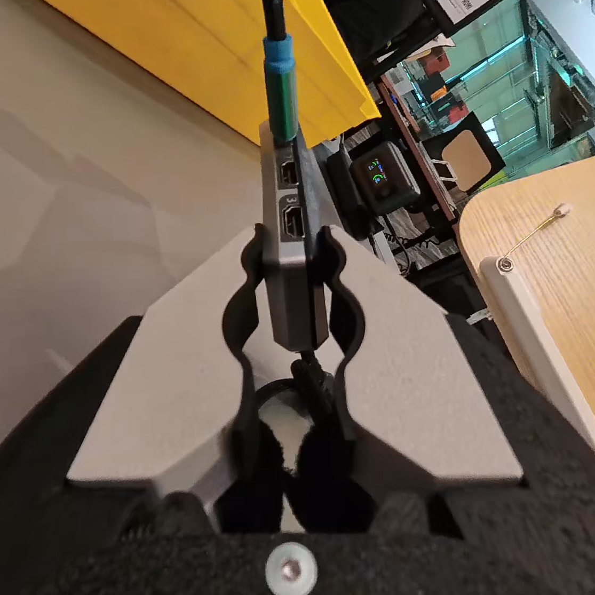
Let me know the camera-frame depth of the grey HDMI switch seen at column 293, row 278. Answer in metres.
about 0.123 m

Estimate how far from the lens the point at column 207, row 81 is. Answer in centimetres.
about 30.0 cm

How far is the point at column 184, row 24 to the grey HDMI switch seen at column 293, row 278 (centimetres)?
about 21.7 cm

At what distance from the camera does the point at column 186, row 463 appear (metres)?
about 0.067 m

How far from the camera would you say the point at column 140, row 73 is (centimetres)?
about 27.4 cm

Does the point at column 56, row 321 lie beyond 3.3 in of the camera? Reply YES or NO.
YES

